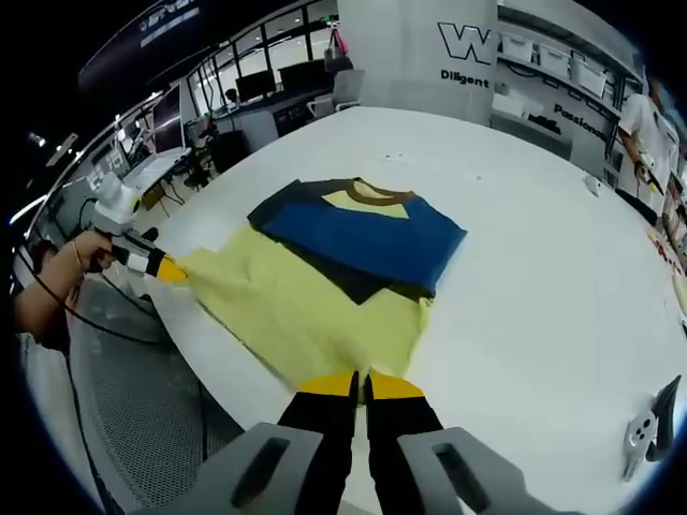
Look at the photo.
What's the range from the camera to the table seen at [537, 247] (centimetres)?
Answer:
30.0 cm
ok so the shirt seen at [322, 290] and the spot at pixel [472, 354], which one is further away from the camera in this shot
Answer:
the shirt seen at [322, 290]
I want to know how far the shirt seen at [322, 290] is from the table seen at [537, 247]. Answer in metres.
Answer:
0.361 m
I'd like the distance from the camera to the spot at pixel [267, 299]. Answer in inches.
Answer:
10.8 in
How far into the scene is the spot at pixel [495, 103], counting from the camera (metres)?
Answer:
1.222 m
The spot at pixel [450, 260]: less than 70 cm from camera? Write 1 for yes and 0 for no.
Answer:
1
